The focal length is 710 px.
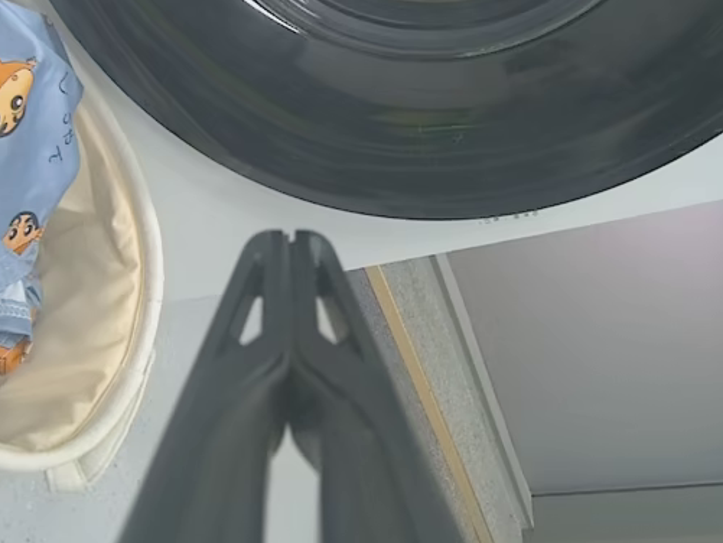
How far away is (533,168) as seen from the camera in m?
0.426

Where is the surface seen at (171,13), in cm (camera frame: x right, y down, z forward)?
(-11.7, -15.8, 41.3)

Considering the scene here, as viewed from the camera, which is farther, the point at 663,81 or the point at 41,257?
the point at 41,257

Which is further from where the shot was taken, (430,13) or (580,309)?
(580,309)

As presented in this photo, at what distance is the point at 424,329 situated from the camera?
1.509 metres

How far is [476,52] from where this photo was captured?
43.7cm

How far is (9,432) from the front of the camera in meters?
0.415

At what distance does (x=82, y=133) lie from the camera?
0.495 metres

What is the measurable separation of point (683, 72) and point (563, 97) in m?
0.063

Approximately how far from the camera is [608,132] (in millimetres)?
405

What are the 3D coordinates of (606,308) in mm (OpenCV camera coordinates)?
(566, 82, 1714)

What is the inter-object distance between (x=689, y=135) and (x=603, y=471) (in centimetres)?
178.9

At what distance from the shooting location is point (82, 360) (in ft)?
1.535

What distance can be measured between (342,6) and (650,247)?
132.5cm

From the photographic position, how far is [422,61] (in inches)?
17.50

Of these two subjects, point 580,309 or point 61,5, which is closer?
point 61,5

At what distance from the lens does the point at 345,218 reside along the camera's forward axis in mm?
524

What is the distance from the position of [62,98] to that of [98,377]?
179mm

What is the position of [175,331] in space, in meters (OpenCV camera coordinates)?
(-0.224, 0.072, 0.857)

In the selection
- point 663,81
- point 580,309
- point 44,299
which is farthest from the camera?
point 580,309

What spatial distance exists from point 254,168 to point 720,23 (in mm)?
280

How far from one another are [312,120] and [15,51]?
7.18 inches

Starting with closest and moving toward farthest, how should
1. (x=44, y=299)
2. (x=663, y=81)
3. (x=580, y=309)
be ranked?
(x=663, y=81), (x=44, y=299), (x=580, y=309)
